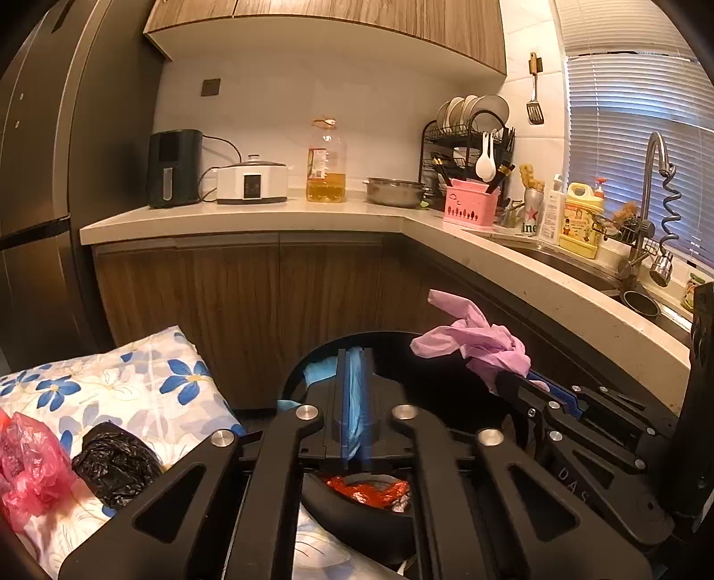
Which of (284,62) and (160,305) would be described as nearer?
(160,305)

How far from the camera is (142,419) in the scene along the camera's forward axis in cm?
22.5

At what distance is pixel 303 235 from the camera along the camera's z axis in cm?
71.5

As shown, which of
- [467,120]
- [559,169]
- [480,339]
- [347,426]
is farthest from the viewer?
[467,120]

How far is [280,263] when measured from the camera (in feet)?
2.380

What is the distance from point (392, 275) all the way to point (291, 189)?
65.3cm

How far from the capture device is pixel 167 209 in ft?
2.470

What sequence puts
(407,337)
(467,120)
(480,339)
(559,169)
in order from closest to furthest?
(480,339)
(407,337)
(559,169)
(467,120)

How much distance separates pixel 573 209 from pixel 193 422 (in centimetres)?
102.6

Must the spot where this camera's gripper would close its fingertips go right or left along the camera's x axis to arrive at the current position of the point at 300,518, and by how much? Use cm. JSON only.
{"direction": "left", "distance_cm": 4.6}

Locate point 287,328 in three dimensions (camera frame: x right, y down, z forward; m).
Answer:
(-0.202, 0.108, 0.803)

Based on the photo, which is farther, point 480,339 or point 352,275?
point 352,275

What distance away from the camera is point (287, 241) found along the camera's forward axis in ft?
2.324

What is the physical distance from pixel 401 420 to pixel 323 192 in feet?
3.321

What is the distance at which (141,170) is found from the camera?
82.4 cm

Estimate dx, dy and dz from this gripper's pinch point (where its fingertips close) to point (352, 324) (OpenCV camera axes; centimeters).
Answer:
(-0.8, 6.5, 73.2)

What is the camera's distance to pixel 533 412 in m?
0.113

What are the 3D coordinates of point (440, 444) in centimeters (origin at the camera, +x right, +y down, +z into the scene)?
(2.3, 4.2, 6.5)

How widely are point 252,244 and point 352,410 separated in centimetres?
67.6

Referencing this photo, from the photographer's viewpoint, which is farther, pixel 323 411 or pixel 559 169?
pixel 559 169

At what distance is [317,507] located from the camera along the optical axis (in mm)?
159

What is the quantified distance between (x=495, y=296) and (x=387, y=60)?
121.5 cm

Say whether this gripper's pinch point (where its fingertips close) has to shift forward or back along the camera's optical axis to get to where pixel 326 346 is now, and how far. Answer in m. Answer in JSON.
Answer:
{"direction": "forward", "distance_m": 0.157}

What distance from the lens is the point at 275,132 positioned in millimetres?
1030

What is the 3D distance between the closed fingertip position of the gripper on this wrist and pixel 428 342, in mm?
55

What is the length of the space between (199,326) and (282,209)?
1.376 feet

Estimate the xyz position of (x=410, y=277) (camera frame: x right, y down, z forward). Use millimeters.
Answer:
(157, -42, 770)
